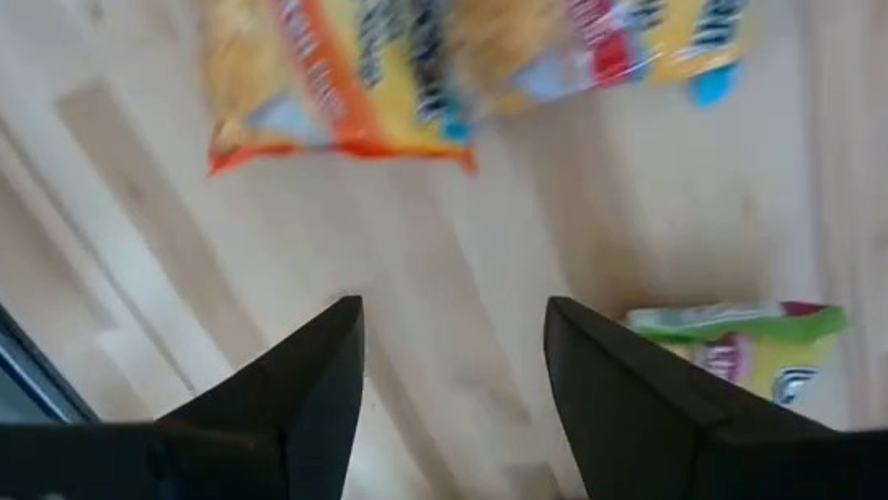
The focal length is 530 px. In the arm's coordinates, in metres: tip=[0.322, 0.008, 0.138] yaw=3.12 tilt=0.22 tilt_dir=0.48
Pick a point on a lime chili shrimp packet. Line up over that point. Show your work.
Lime chili shrimp packet: at (327, 62)
Where the gripper would land: (496, 125)
Offset right in the image ≈ -0.063 m
Offset up in the image ≈ 0.033 m
Image right, in the arm's axes = (cos(yaw), sin(yaw)) = (cos(3.12), sin(3.12)) = (-1.000, 0.022)
Image up, in the arm's axes = (-sin(yaw), cos(yaw)) = (-0.022, -1.000)
Move = offset right × image right + offset up × image up = -0.063 × (-1.000, 0.022) + 0.033 × (-0.022, -1.000) = (0.062, -0.034) m
New position = tip + move = (0.322, 0.008) + (0.062, -0.034) = (0.384, -0.026) m
Length of the move = √(0.062² + (-0.034)²) = 0.071 m
Lined up to begin with (within 0.02 m)? 0.071 ≥ 0.02, so no
